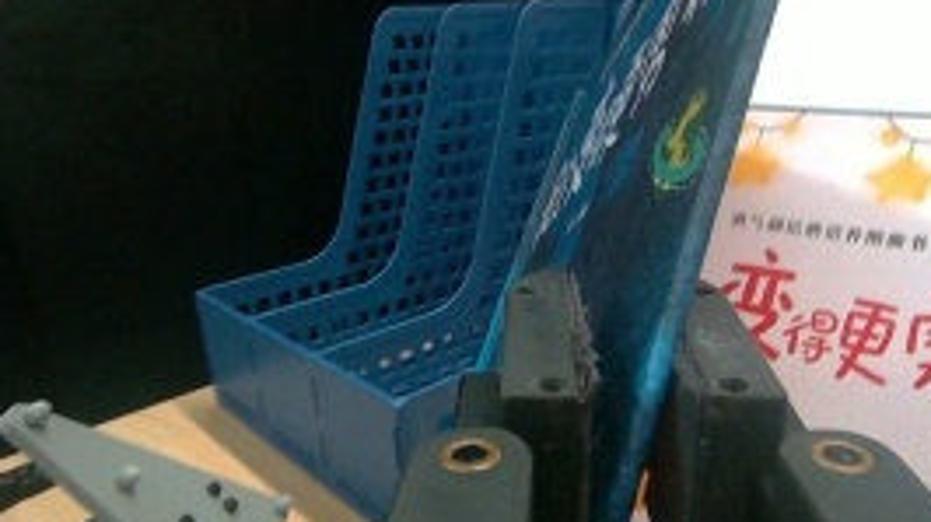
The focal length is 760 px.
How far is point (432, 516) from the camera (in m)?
0.063
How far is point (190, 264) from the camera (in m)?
1.258
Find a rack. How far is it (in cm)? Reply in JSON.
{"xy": [418, 275], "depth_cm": 57.2}
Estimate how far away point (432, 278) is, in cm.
58.1
